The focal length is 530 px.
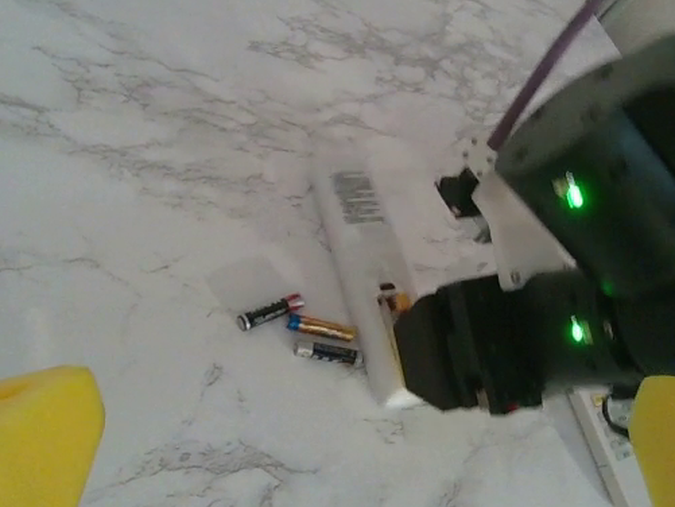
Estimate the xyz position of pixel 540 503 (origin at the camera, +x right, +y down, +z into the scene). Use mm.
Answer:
(132, 162, 340)

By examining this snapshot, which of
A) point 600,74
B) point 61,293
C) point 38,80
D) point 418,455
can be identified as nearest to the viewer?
point 600,74

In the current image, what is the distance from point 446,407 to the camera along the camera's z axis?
26.6 centimetres

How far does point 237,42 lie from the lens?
0.431m

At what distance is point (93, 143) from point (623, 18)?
0.794 metres

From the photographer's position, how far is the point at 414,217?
414 mm

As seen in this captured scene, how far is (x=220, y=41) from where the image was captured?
424 mm

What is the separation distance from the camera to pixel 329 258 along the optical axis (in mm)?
367

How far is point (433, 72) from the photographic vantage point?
0.516 meters

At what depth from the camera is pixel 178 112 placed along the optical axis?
1.234 ft

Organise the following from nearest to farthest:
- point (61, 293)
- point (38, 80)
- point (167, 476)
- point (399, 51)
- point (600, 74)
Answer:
point (600, 74)
point (167, 476)
point (61, 293)
point (38, 80)
point (399, 51)

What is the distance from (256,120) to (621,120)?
29.9 cm

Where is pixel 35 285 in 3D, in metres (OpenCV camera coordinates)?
(-0.161, 0.017, 0.289)

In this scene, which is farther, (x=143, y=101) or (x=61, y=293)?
(x=143, y=101)

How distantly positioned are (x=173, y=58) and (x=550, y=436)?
1.277 feet

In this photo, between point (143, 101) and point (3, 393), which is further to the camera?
point (143, 101)

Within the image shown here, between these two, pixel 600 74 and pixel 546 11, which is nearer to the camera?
pixel 600 74

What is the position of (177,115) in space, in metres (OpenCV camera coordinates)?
(-0.113, -0.098, 0.374)

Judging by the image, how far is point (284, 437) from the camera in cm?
30.0

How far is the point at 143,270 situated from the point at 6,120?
0.127 meters

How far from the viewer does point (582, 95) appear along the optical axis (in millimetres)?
162

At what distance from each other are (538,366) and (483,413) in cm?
13.1

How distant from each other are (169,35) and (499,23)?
1.313 feet
